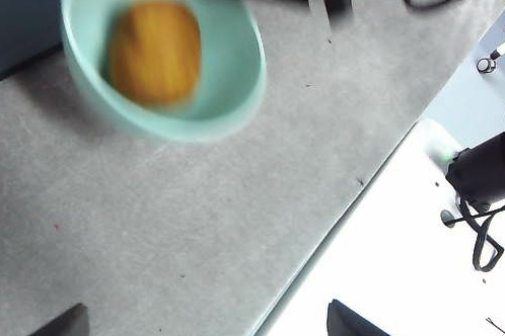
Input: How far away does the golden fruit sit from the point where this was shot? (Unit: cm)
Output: The golden fruit is at a depth of 29.7 centimeters.
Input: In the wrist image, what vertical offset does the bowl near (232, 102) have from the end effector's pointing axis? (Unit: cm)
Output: Relative to where the jaws point in the wrist view, the bowl is 2.6 centimeters up.
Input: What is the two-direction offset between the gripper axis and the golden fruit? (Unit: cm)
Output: To center the golden fruit on the tool axis, the gripper moves 3.6 centimeters left and 6.0 centimeters up.
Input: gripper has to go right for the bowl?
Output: yes
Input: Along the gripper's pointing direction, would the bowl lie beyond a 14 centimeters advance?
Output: yes
